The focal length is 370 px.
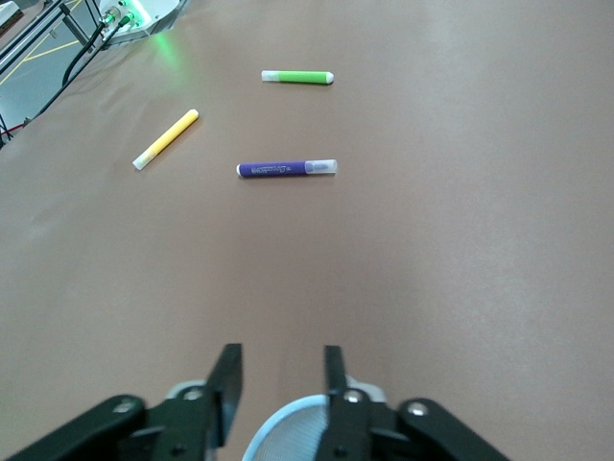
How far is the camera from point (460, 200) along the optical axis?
1.159 ft

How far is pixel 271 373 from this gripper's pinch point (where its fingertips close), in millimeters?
161

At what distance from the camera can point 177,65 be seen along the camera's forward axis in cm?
75.6

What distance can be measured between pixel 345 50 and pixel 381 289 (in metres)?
0.422

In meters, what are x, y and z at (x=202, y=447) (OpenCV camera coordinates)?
(-0.026, 0.052, 0.089)

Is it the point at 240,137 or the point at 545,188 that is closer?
the point at 545,188

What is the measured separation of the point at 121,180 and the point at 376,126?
390 mm

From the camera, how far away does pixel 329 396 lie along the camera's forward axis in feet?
0.393

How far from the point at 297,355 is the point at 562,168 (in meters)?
0.293

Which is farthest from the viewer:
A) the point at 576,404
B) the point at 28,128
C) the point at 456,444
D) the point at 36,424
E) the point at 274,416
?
the point at 28,128

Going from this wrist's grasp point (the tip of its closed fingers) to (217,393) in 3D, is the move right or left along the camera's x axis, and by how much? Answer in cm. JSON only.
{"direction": "left", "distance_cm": 1.9}

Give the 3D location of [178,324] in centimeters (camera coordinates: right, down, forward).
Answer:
(-13.1, 9.3, 37.2)

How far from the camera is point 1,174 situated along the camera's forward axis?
0.719 metres

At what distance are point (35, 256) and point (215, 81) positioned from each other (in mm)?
401

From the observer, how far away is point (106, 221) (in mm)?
514

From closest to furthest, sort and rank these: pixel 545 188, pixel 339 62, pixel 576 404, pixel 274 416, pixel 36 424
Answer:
1. pixel 274 416
2. pixel 576 404
3. pixel 545 188
4. pixel 36 424
5. pixel 339 62

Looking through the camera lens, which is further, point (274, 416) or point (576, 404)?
point (576, 404)

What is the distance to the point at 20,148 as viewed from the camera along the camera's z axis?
2.504 feet

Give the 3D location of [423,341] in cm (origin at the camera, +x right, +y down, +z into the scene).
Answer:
(8.9, 8.5, 28.8)

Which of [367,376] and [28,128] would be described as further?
[28,128]

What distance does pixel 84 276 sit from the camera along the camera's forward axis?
0.462 m

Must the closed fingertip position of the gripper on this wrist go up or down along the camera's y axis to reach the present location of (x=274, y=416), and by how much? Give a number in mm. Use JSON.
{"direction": "down", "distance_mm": 36}

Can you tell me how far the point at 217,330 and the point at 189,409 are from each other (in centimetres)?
25.2

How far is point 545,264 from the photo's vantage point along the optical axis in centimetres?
29.3

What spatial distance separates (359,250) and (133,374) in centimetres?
24.7

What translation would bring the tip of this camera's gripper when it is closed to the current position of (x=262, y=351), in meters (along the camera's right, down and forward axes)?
(-0.031, 0.045, 0.163)

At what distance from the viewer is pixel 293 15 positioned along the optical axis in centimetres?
72.1
